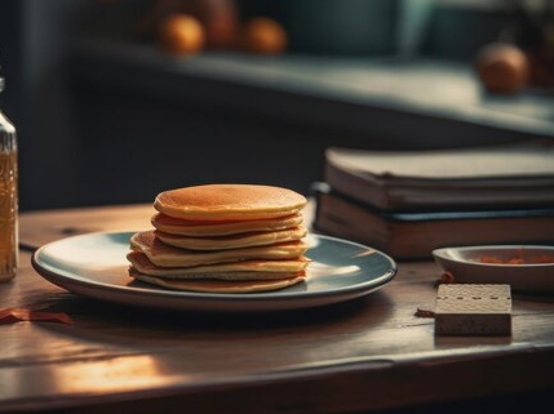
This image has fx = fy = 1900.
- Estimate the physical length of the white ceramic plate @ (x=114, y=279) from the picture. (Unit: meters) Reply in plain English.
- My estimate is 0.25 meters.
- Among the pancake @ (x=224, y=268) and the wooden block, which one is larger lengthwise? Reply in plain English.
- Larger one: the pancake.
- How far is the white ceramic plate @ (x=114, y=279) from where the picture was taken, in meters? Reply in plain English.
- Somewhere near 1.33 meters.
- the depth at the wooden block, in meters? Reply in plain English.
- Close to 1.27 meters.
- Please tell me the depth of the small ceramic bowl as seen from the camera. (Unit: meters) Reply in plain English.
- 1.37 meters from the camera.
